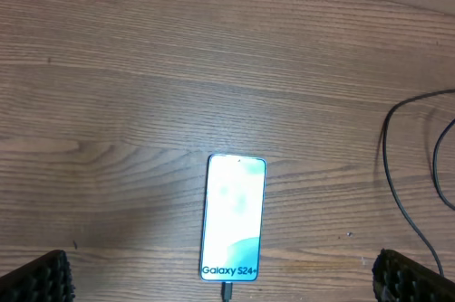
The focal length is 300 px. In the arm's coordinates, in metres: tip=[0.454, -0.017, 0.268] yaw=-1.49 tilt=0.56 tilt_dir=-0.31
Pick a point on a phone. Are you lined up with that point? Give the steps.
Phone: at (237, 172)
Spot straight below the gripper: (160, 202)
Error right in the image: about 0.094 m
Error up in the image: about 0.039 m
Image right, in the arm's axes = (cos(yaw), sin(yaw)) = (cos(-1.49), sin(-1.49)) = (0.081, -0.997)
Image up, in the arm's axes = (-sin(yaw), cos(yaw)) = (0.997, 0.081)
Move = error right * image right + error up * image up = 0.094 * (0.081, -0.997) + 0.039 * (0.997, 0.081) = (0.046, -0.091) m
New position = tip + move = (0.454, -0.017) + (0.046, -0.091) = (0.500, -0.108) m
Distance to move = sqrt(0.046^2 + (-0.091)^2) = 0.102 m
Lined up (within 0.02 m)? 0.102 >= 0.02, so no
